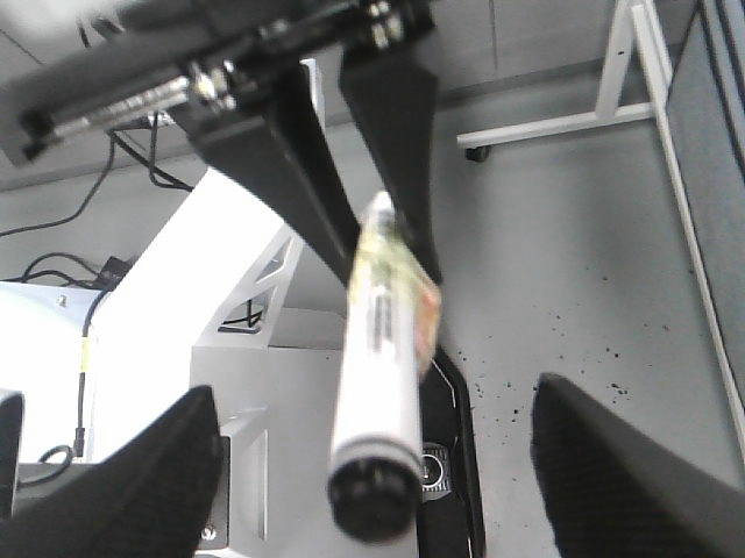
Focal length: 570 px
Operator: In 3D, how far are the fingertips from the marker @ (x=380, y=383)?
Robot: 0.025m.
